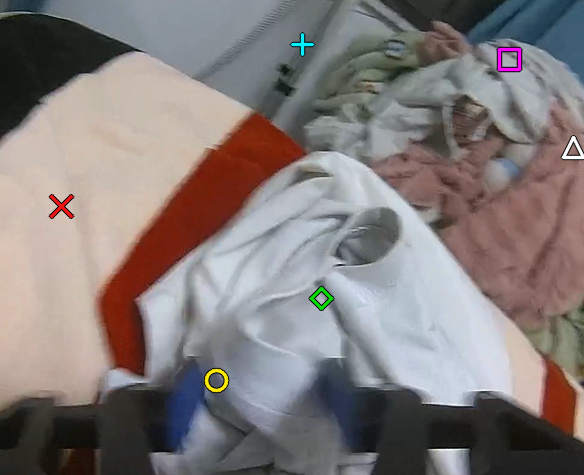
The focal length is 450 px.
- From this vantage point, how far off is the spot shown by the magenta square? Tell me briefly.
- 983mm, roughly.
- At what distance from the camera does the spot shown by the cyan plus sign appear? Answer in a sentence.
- I'd estimate 1158mm.
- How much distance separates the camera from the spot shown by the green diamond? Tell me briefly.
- Roughly 172mm.
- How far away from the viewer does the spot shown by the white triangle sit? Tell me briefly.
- Maybe 890mm.
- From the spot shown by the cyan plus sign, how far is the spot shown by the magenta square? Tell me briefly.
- Approximately 559mm.
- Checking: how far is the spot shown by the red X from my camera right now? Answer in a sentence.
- I'd say 220mm.
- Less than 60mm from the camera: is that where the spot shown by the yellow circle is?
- no
